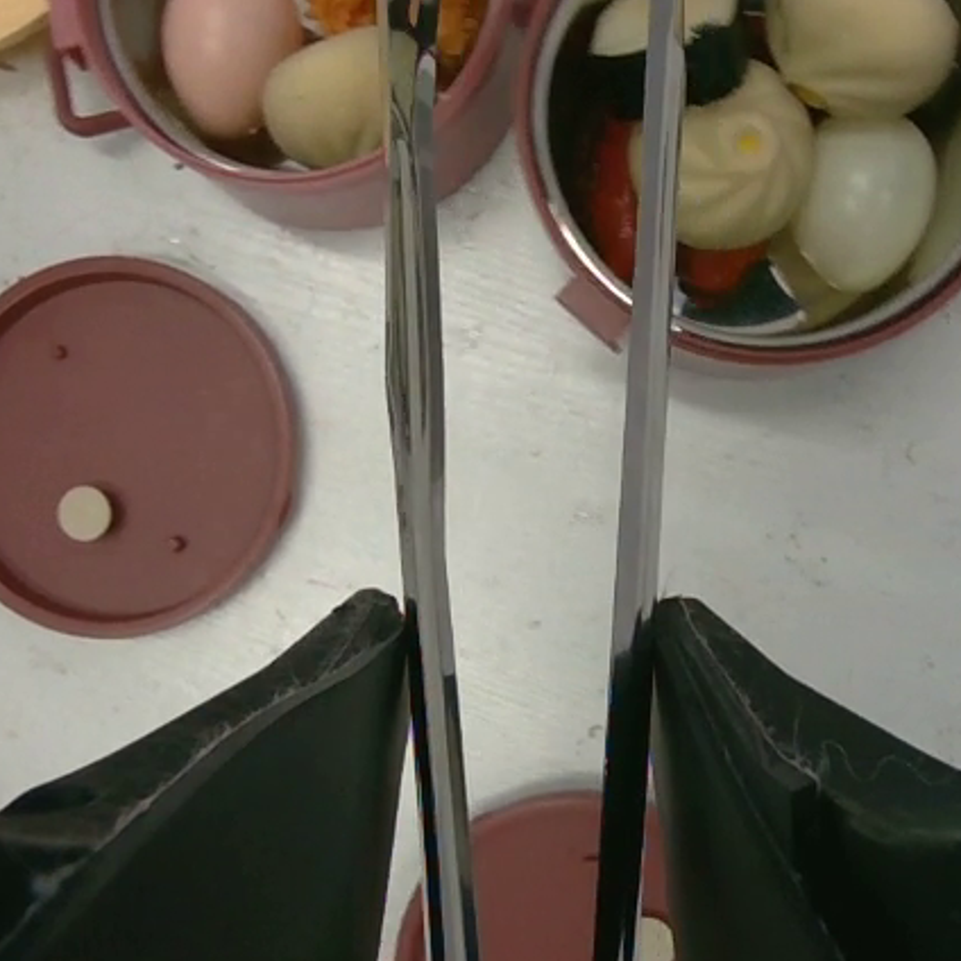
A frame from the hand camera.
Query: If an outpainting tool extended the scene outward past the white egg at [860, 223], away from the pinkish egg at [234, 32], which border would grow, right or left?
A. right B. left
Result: A
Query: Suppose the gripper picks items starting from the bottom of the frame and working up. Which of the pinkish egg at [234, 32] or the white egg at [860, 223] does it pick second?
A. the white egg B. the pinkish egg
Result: B
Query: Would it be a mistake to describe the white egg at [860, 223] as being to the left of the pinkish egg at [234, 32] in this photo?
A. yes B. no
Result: A
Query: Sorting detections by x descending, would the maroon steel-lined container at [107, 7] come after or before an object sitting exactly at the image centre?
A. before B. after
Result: B
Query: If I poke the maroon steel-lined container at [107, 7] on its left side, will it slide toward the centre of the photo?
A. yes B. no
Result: A
